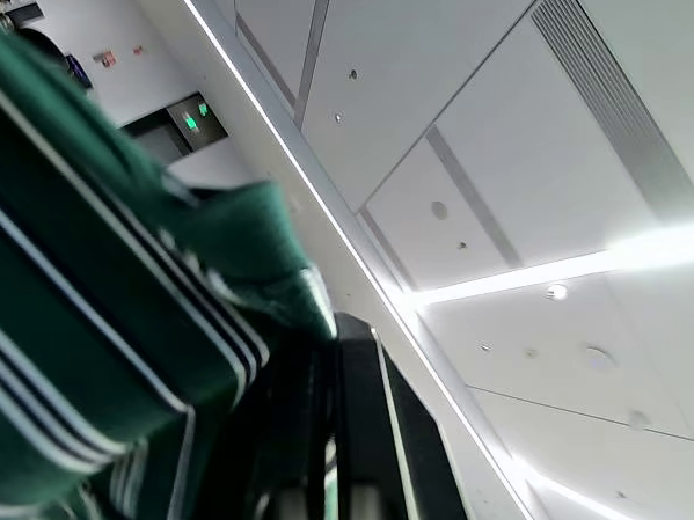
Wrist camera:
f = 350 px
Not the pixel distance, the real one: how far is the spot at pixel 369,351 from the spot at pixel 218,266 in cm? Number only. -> 4.0
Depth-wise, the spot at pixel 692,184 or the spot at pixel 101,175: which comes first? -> spot at pixel 101,175
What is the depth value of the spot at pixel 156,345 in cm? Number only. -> 7.9
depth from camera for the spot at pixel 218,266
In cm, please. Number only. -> 8.2
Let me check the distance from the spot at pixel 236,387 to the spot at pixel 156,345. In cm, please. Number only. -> 2.1
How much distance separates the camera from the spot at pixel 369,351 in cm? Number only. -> 7.4
